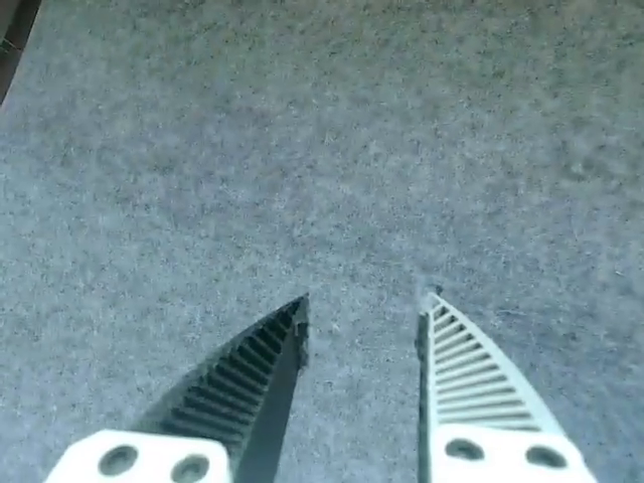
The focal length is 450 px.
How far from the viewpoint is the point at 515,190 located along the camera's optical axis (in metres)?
0.255

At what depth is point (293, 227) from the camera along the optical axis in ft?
0.939

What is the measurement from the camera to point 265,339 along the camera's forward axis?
114 mm

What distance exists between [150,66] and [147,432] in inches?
12.33

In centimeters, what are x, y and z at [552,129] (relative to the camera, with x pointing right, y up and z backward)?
(12.9, 6.2, -25.5)

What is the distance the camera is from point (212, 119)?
1.028ft

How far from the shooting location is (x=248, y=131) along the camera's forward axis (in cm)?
30.5

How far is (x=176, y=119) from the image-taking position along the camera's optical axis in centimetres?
32.1

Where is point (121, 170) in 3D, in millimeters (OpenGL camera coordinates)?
(-143, 50, -327)

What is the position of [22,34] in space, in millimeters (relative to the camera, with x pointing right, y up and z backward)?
(-249, 172, -377)

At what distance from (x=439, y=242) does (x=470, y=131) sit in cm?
6.8

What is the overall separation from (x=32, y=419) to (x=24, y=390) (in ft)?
0.068

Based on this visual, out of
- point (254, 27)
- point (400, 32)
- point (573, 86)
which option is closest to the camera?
point (573, 86)

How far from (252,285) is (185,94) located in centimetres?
14.6

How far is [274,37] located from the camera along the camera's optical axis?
310 millimetres

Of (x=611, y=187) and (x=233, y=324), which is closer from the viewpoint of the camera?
(x=611, y=187)

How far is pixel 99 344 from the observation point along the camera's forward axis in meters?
0.310

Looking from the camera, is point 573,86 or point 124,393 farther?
point 124,393

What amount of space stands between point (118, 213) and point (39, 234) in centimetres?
6.8

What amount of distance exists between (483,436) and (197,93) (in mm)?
302

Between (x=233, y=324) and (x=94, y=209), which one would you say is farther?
(x=94, y=209)

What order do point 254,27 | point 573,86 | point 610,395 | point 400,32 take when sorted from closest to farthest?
1. point 610,395
2. point 573,86
3. point 400,32
4. point 254,27

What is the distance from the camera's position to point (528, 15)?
0.877ft
